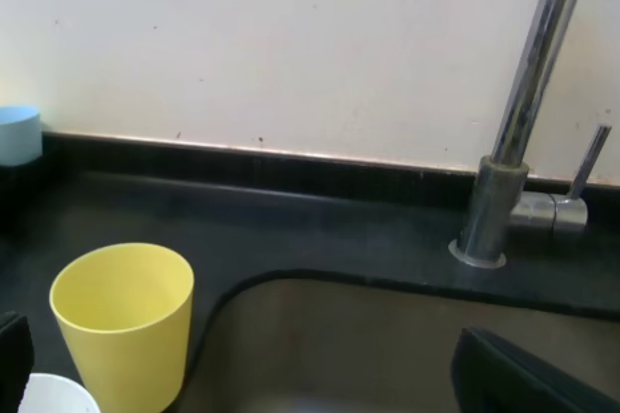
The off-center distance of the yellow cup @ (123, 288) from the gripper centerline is 0.079 metres to the left.
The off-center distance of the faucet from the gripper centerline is 0.207 metres to the right.
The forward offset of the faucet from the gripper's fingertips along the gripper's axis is 0.239 metres.
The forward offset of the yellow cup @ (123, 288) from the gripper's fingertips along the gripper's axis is 0.134 metres.
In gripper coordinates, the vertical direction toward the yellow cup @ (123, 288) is down.
